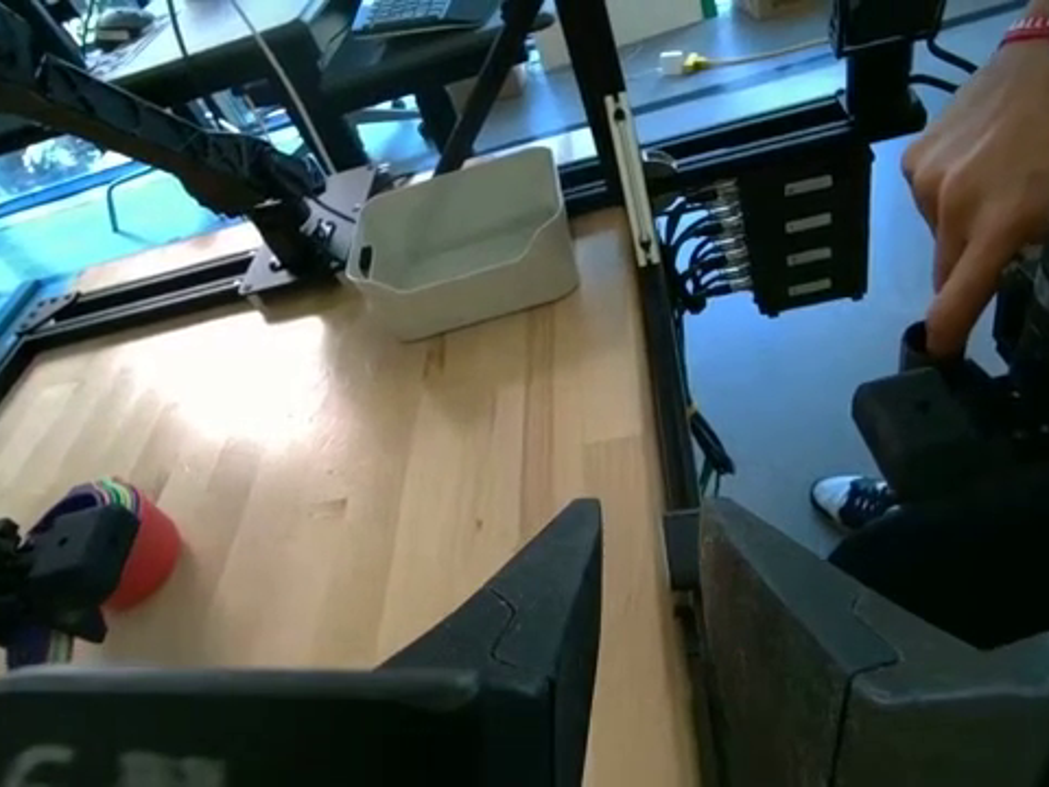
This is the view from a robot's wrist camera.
How wide is the basket at [466, 241], so I know how far to open the claw? Give it in m. Answer in a sentence. The real-world width of the basket at [466, 241] is close to 0.196 m.
